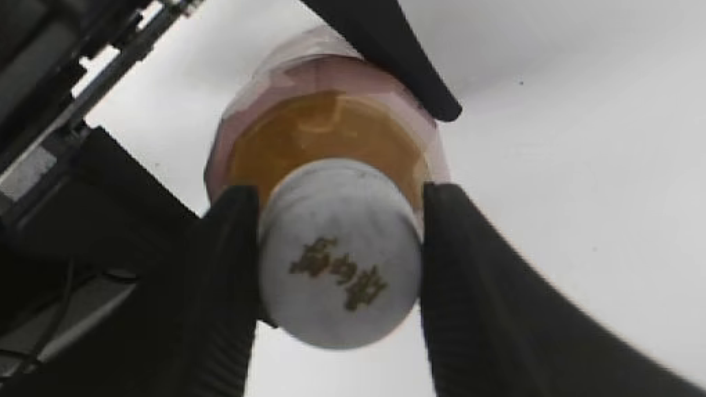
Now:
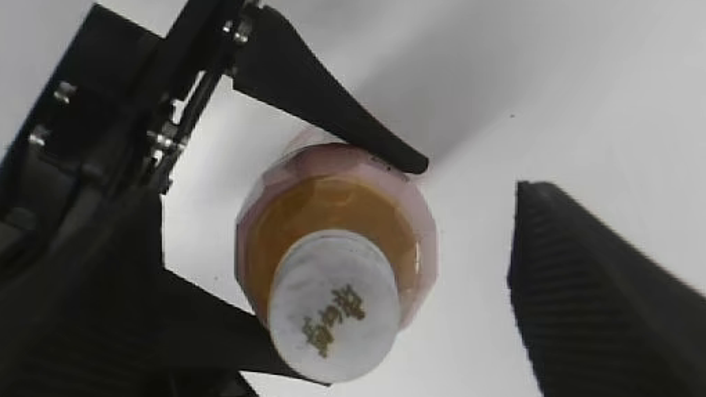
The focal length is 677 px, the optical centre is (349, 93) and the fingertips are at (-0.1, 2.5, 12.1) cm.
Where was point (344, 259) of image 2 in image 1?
[369, 201]
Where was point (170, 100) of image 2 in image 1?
out of view
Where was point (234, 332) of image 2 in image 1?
[163, 232]
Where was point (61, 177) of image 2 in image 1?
[30, 1]
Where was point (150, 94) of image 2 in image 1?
out of view
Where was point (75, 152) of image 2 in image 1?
out of view
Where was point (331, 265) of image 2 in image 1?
[354, 204]
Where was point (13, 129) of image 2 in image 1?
out of view
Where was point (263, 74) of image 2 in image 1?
out of view
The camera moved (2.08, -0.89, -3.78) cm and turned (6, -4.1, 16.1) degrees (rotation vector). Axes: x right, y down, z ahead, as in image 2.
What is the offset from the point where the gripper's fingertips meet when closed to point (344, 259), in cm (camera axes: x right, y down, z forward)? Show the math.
Same point in image 1: (369, 201)
Lens distortion: small
Corrected for the turn = (369, 201) rotated by (-6, 4.1, -16.1) degrees = (458, 258)
Disparity in x = 458 - 344 = 114 px
Pixels from centre = 458 - 349 = 109 px
Depth = (focal length · move right - pixels from centre · move ahead) / disparity = (677 · 2.08 - 109 · (-3.78)) / 114 = (1408.16 - (-412.02)) / 114 = 1820.18 / 114 = 16.0 cm
Right of the camera = (x - centre x) · depth / focal length = (344 - 349) · 16.0 / 677 = -0.1 cm
Down from the camera = (y - centre y) · depth / focal length = (259 - 93) · 16.0 / 677 = 3.9 cm
Offset = (right, down, depth) - fingertips = (-0.1, 3.9, 16.0) - (-0.1, 2.5, 12.1) = (0.0, 1.4, 3.9) cm
Between the fingers? no
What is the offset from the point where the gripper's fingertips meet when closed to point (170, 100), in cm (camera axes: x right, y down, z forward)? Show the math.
Same point in image 1: out of view, so can't triangulate
Depth ≈ 19.2 cm
Right of the camera = (x - centre x) · depth / focal length = (170 - 349) · 19.2 / 677 = -5.1 cm
Down from the camera = (y - centre y) · depth / focal length = (100 - 93) · 19.2 / 677 = 0.2 cm
Offset = (right, down, depth) - fingertips = (-5.1, 0.2, 19.2) - (-0.1, 2.5, 12.1) = (-5.0, -2.3, 7.1) cm
Between the fingers? no
